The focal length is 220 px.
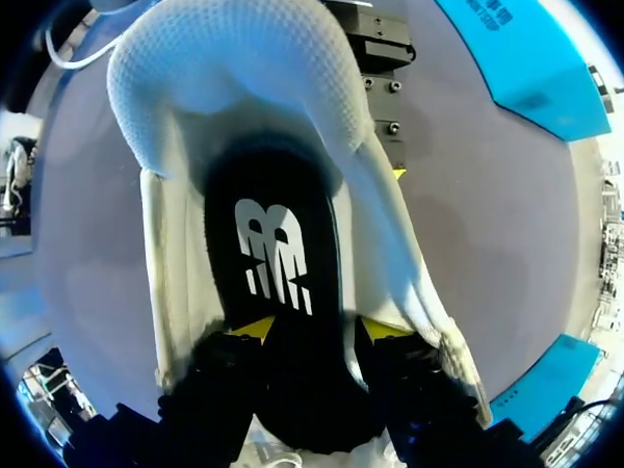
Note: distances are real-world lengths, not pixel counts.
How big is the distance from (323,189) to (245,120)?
0.044m

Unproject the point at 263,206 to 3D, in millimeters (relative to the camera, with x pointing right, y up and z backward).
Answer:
(-21, 12, -93)

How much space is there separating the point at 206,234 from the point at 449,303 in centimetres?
18.0

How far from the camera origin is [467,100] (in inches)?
5.57

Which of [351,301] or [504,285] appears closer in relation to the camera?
[351,301]

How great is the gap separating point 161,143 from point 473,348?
28.3 cm

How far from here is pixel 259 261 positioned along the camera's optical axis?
0.319 feet

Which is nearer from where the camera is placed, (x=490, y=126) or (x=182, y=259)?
(x=182, y=259)

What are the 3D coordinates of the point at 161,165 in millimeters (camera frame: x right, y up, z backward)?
(-59, 26, -68)

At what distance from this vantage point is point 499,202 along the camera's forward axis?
0.148 m

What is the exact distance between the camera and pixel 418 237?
0.467ft

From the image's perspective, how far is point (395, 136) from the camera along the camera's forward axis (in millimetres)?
87

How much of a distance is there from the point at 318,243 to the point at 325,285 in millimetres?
20

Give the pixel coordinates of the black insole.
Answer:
(275,251)

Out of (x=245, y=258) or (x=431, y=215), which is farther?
(x=431, y=215)

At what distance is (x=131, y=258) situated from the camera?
0.126 metres

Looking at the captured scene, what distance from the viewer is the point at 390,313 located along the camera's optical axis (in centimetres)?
8.4

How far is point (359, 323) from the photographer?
0.304ft
